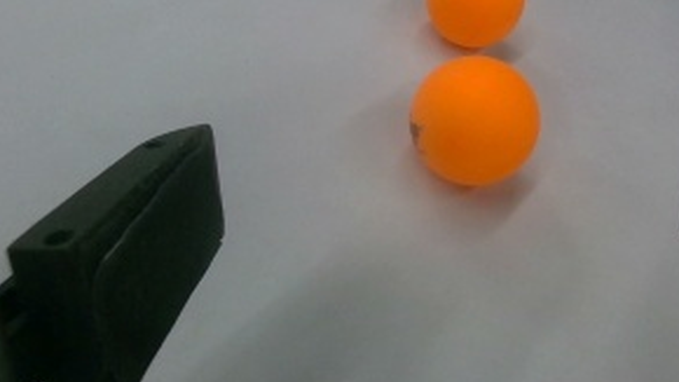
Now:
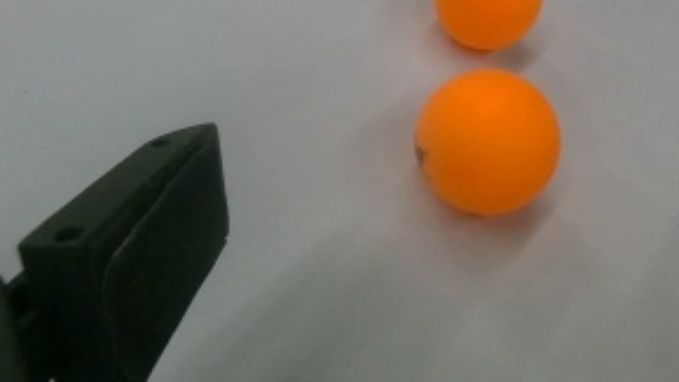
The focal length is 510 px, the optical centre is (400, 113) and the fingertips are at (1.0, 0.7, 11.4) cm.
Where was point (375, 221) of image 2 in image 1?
[373, 196]
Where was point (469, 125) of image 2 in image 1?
[459, 101]
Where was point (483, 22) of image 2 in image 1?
[471, 20]
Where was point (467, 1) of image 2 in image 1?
[456, 3]
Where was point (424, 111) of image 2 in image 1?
[419, 93]
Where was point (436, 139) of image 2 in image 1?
[429, 116]
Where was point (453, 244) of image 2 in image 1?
[445, 216]
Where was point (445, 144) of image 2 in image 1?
[437, 120]
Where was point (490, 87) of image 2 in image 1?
[479, 72]
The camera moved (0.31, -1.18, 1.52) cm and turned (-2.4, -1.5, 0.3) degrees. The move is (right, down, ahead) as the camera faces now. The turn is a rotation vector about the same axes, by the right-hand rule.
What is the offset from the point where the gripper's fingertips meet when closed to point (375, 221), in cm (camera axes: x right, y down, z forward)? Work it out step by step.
Same point in image 1: (373, 196)
Lens distortion: small
Without the rotation = (373, 196) rotated by (2.4, 1.5, -0.3) degrees = (387, 174)
Disparity in y = 174 − 221 = -47 px
Pixels from centre = 174 − 113 = 61 px
Depth = (focal length × move down − pixels from centre × move ahead) ÷ disparity = (510 × (-1.18) − 61 × 1.52) ÷ (-47) = (-601.8 − 92.72) ÷ (-47) = -694.52 ÷ (-47) = 14.8 cm
Right of the camera = (x − centre x) × depth ÷ focal length = (375 − 400) × 14.8 ÷ 510 = -0.7 cm
Down from the camera = (y − centre y) × depth ÷ focal length = (221 − 113) × 14.8 ÷ 510 = 3.1 cm
Offset = (right, down, depth) − fingertips = (-0.7, 3.1, 14.8) − (1.0, 0.7, 11.4) = (-1.7, 2.4, 3.4) cm
Would the fingertips close on that exact spot? no
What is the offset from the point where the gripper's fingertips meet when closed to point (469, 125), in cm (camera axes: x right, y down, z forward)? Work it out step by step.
Same point in image 1: (459, 101)
Lens distortion: small
Without the rotation = (459, 101) rotated by (2.4, 1.5, -0.3) degrees = (473, 79)
Disparity in y = 79 − 125 = -46 px
Pixels from centre = 79 − 113 = -34 px
Depth = (focal length × move down − pixels from centre × move ahead) ÷ disparity = (510 × (-1.18) − (-34) × 1.52) ÷ (-46) = (-601.8 − (-51.68)) ÷ (-46) = -550.12 ÷ (-46) = 12.0 cm
Right of the camera = (x − centre x) × depth ÷ focal length = (469 − 400) × 12.0 ÷ 510 = 1.6 cm
Down from the camera = (y − centre y) × depth ÷ focal length = (125 − 113) × 12.0 ÷ 510 = 0.3 cm
Offset = (right, down, depth) − fingertips = (1.6, 0.3, 12.0) − (1.0, 0.7, 11.4) = (0.6, -0.4, 0.6) cm
Would the fingertips close on that exact spot? maybe
